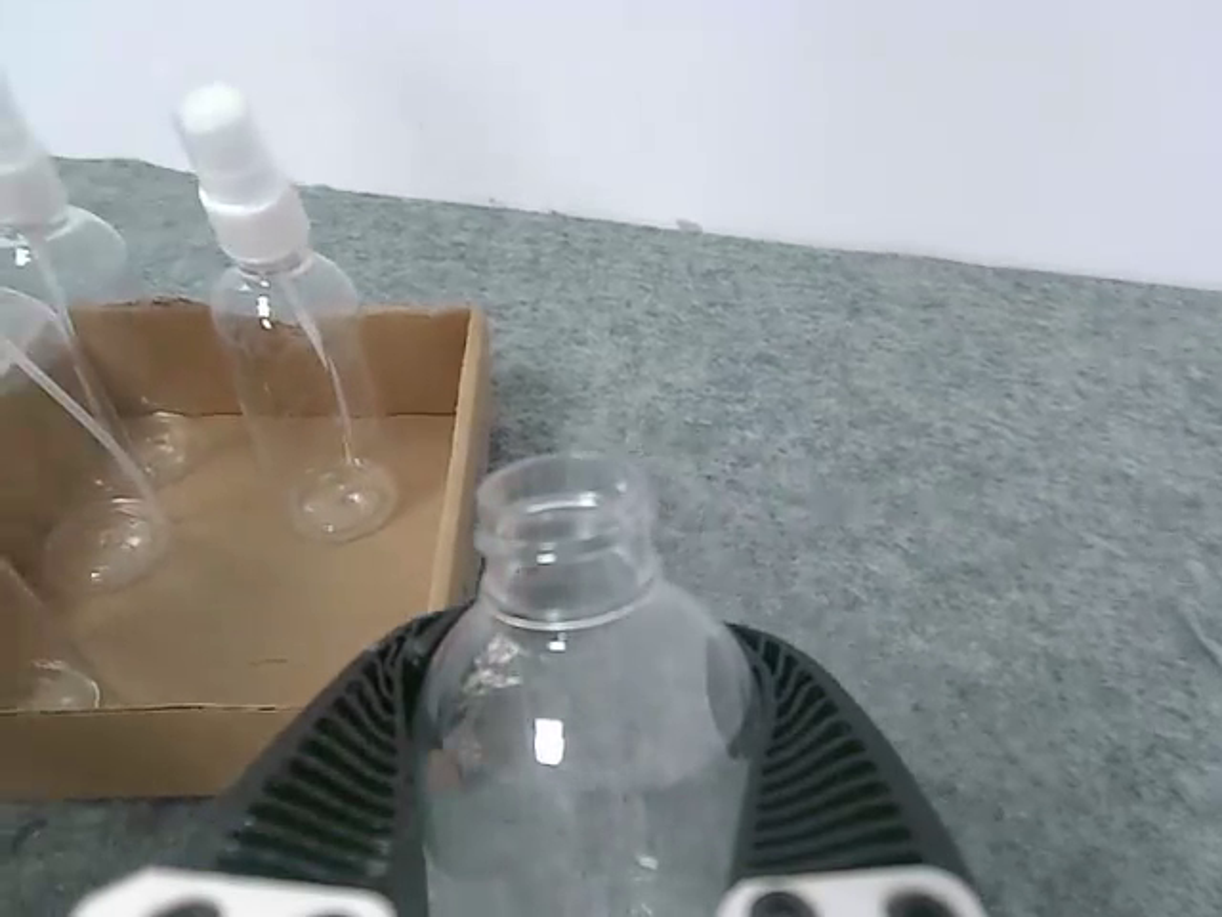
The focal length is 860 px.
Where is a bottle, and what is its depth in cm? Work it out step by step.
Position in the image: (583, 734)
Endpoints: (424, 685), (753, 685)
Apparent span = 753 − 424 = 329 px
Physical span ≈ 4.1 cm
Depth = focal length × physical span ÷ apparent span = 860 × 4.1 ÷ 329 = 10.7 cm
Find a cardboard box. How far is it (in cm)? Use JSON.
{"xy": [205, 654], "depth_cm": 25.7}
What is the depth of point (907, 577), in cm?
27.3
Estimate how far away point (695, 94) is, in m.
0.358
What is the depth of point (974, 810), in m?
0.229
